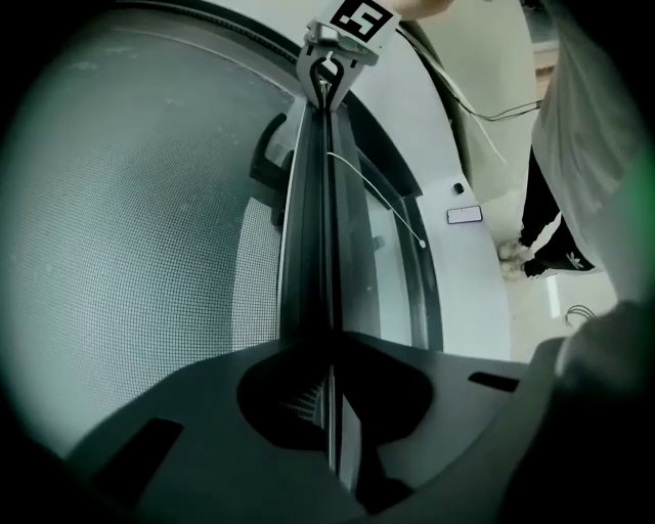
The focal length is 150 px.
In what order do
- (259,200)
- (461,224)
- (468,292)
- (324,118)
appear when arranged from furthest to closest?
(461,224) > (468,292) > (324,118) > (259,200)

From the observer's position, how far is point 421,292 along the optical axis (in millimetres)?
619

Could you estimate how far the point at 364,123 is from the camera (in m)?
0.421

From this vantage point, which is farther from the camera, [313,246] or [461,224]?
[461,224]

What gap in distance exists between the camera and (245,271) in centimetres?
14.1

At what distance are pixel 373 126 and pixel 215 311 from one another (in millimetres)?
662

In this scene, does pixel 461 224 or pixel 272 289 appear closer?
pixel 272 289

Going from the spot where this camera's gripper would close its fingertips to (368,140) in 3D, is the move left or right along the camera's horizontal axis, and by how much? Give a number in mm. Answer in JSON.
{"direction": "right", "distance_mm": 146}

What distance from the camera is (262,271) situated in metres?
0.150

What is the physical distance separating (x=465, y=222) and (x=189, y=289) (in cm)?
90.8

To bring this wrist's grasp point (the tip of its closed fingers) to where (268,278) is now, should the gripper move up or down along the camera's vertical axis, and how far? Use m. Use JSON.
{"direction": "up", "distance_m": 0.034}

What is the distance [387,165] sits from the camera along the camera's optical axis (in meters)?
0.596

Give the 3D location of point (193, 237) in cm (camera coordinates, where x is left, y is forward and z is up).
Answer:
(12.8, 12.0, 2.2)

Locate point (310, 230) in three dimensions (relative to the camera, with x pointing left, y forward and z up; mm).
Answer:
(16, 138, 27)

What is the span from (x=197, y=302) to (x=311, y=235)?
0.403ft

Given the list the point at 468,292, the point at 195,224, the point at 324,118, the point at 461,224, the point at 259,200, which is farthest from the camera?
the point at 461,224

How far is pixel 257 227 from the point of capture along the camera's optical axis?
152mm

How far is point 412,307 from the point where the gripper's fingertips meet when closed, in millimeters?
632

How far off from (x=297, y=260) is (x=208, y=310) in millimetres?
96

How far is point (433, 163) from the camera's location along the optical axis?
0.597 m

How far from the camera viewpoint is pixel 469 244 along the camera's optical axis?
54.2 centimetres

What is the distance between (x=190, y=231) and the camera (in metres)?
0.120

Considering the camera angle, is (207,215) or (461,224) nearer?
(207,215)

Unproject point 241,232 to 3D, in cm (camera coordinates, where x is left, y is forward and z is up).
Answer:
(8.8, 14.3, 2.8)

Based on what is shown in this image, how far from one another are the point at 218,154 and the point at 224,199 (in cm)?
6.7

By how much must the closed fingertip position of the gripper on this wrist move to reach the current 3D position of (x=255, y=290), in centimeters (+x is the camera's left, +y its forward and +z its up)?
(7.9, 3.3, 2.4)

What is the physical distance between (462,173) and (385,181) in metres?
0.435
